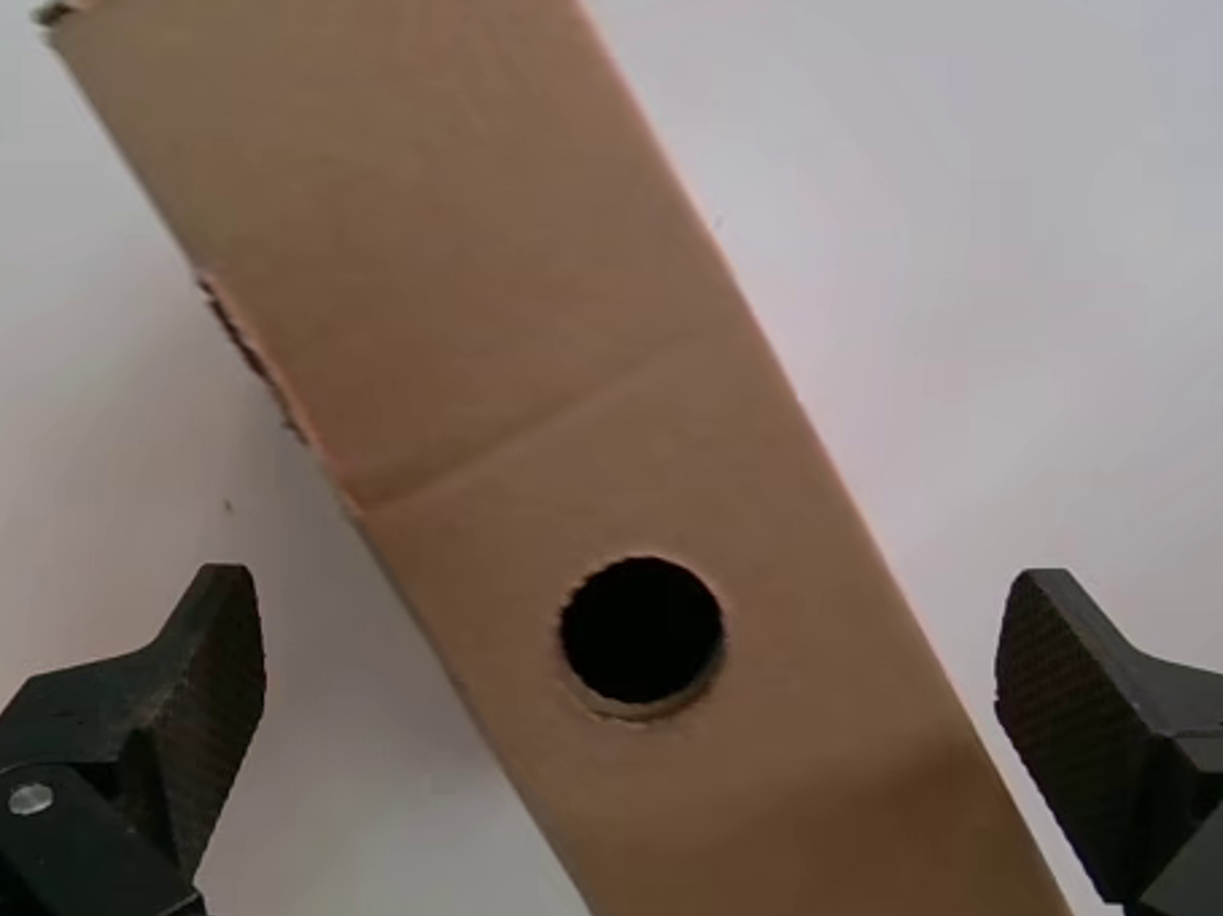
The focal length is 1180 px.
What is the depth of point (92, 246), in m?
0.28
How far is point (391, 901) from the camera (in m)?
0.33
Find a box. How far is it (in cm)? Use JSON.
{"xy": [343, 71], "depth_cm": 11.9}
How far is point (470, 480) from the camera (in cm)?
12.9
